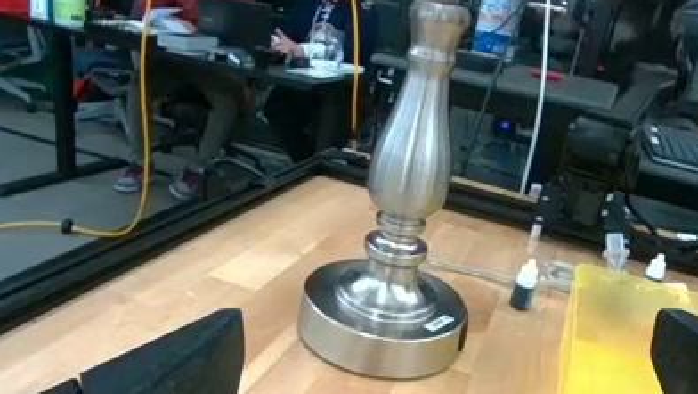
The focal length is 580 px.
Query: What's the camera's distance to pixel x=433, y=16?
(A) 1056 mm (B) 623 mm (C) 367 mm
Result: C
Query: In this picture, how far from the camera is pixel x=688, y=157?
(A) 582 mm (B) 1030 mm (C) 1823 mm
Result: B
Query: Need to know how much deeper pixel x=364, y=13 is than pixel x=574, y=254.
(A) 1960 mm (B) 5475 mm (C) 9151 mm (D) 3276 mm
Result: A
Query: Camera-to-pixel x=166, y=286 range?
(A) 486 mm (B) 863 mm
Result: A
